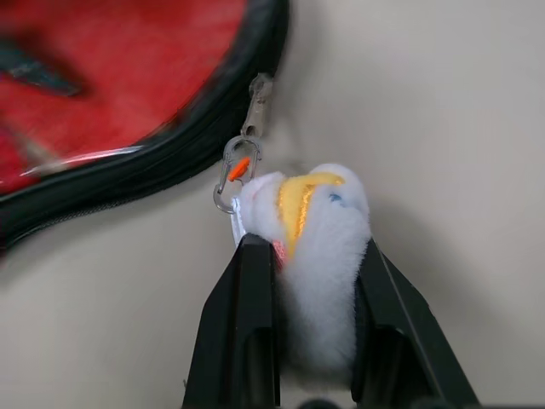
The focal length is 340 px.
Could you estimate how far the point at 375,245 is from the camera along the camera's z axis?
73mm

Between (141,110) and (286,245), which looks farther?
(141,110)

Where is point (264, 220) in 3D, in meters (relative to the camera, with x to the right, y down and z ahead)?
(-0.001, 0.004, 0.078)

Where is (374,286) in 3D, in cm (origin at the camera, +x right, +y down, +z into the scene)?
(2.0, 1.6, 6.3)

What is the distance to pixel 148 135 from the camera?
0.118m

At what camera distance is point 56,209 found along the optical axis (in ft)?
0.399

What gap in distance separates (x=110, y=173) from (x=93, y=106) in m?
0.029

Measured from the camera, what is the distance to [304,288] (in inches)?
2.65

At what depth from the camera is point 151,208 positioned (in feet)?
0.413

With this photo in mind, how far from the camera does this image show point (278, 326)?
0.069 metres

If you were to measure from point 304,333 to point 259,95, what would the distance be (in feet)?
0.299

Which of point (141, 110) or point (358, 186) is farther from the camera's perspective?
point (141, 110)

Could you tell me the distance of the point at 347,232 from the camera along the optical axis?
2.74 inches

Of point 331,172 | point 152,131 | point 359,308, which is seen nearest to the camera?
point 359,308

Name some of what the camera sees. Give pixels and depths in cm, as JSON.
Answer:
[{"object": "charm", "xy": [306, 248], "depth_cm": 7.0}]

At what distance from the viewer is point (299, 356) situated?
66 mm

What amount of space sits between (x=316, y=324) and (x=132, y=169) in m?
0.086

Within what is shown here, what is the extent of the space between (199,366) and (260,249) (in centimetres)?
2.7
